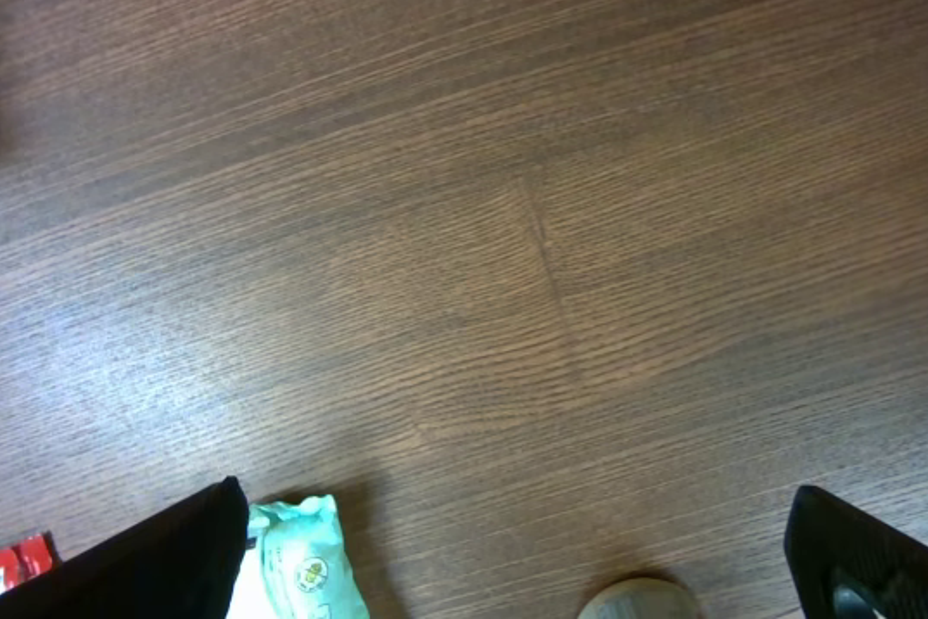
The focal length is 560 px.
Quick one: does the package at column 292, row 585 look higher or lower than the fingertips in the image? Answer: In the image, the package at column 292, row 585 appears lower than the fingertips.
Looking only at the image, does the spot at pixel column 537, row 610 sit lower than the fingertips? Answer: Yes.
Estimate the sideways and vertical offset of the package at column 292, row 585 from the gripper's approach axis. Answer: The gripper should go 8.6 centimeters to the left and 11.5 centimeters down.
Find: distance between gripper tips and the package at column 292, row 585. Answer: Around 16.4 centimeters to the package at column 292, row 585.
